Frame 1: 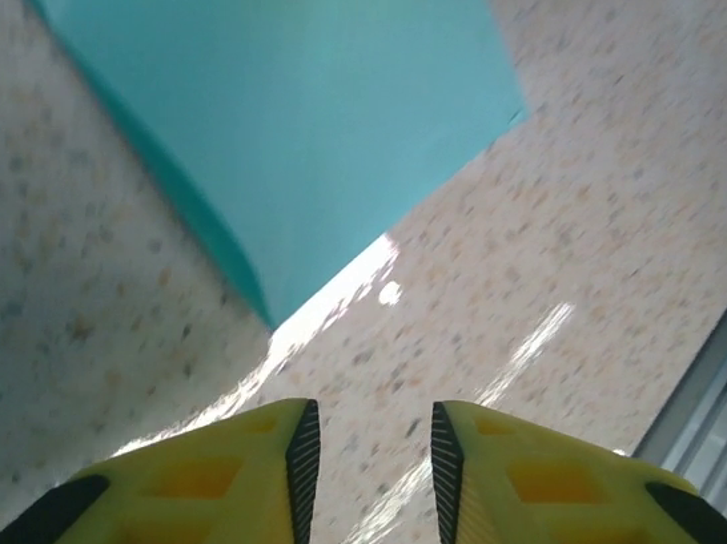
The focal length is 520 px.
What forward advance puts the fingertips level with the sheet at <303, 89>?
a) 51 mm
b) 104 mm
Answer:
a
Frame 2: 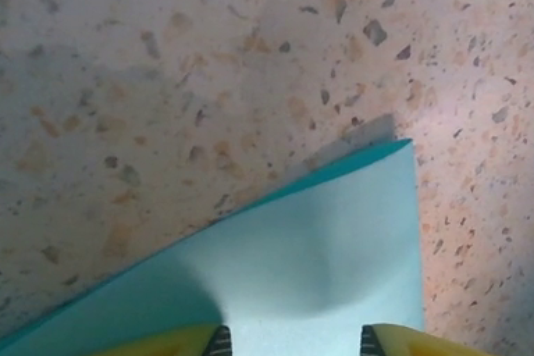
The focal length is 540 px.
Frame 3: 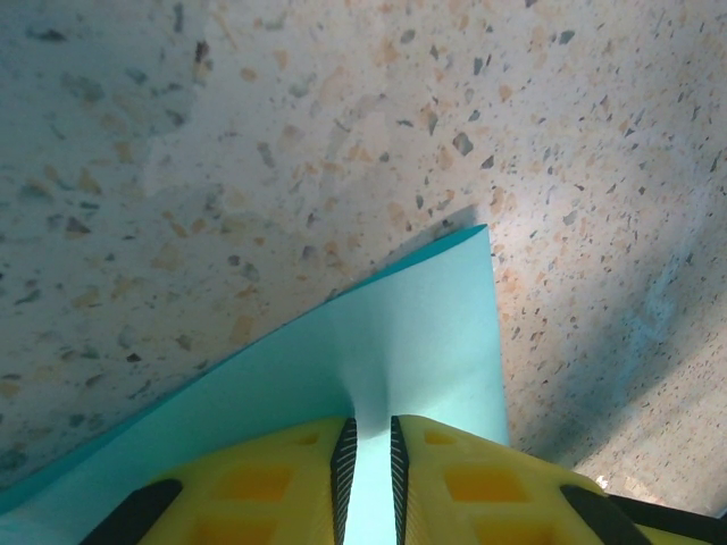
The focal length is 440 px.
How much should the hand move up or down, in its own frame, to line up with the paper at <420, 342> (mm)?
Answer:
18 mm up.
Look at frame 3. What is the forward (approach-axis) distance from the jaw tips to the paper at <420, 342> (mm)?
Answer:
8 mm.
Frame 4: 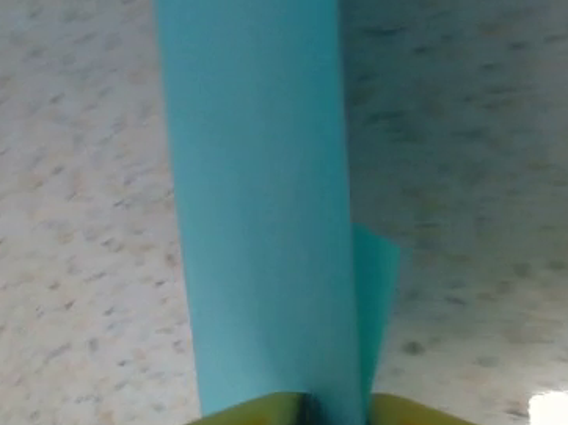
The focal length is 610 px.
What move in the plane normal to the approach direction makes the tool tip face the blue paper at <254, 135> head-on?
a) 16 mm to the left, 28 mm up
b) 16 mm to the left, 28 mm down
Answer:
a
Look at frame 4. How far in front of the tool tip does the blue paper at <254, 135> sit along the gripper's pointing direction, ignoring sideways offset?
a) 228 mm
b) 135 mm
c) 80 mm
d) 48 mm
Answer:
d
